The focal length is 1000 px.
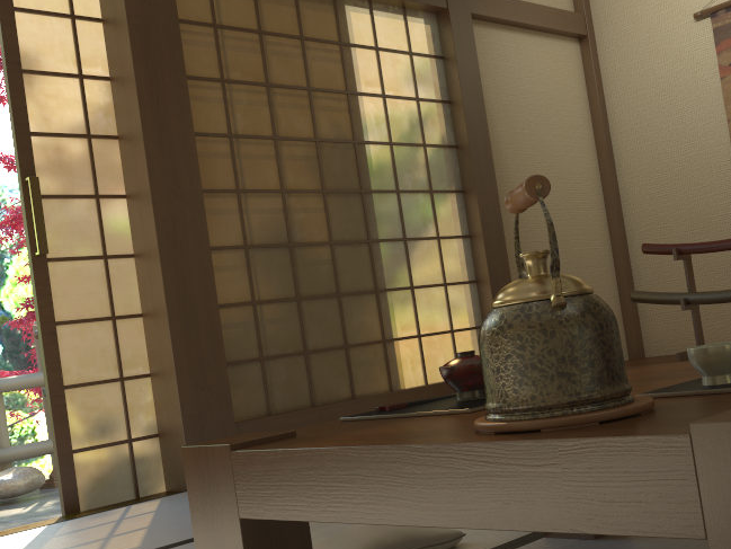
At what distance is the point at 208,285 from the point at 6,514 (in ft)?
5.85

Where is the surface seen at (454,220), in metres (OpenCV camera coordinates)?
(0.48, -0.29, 5.42)

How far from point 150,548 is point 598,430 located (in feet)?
6.34

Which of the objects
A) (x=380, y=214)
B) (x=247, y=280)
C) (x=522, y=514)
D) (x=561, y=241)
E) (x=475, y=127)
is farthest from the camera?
(x=561, y=241)

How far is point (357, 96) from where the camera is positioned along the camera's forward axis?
505cm

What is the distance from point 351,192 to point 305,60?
67 centimetres

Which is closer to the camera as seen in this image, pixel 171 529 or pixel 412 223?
pixel 171 529

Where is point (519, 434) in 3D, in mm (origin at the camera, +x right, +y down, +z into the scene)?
(176, 182, 1134)

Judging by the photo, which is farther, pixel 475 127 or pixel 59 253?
pixel 475 127

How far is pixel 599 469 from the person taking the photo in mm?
1010

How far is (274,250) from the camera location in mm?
4531

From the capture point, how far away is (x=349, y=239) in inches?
191

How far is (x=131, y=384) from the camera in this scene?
405 cm

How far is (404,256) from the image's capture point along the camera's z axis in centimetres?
511

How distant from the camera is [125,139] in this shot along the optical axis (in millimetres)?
4128

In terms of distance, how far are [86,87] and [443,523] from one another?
3376 millimetres

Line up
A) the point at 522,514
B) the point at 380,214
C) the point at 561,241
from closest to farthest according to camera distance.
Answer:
the point at 522,514 < the point at 380,214 < the point at 561,241

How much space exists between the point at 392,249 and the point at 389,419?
346 cm

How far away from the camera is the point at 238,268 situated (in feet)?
14.4

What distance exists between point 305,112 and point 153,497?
1952 mm

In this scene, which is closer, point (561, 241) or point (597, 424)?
point (597, 424)

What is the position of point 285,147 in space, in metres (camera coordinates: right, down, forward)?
(-0.37, -0.59, 4.67)

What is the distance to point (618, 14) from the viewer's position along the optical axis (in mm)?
6376
